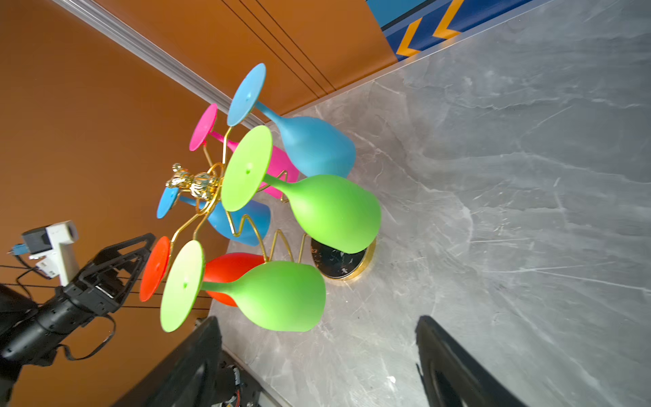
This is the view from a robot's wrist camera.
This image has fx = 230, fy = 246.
For point 552,185 versus point 351,342, closer to the camera is point 552,185.
From the camera's viewpoint, the closer of point 350,80 and point 266,286 is point 266,286.
In camera coordinates, point 375,380 has a depth of 35.9 cm.
The straight-line distance between point 266,286 and point 417,170 is 32.8 cm.
